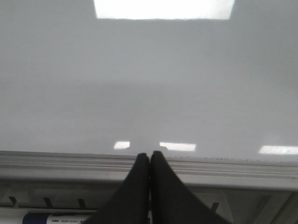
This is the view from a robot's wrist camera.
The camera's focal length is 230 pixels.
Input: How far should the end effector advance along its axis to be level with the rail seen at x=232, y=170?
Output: 4.7 centimeters in the pointing direction.
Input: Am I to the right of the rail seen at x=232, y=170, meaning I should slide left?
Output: no
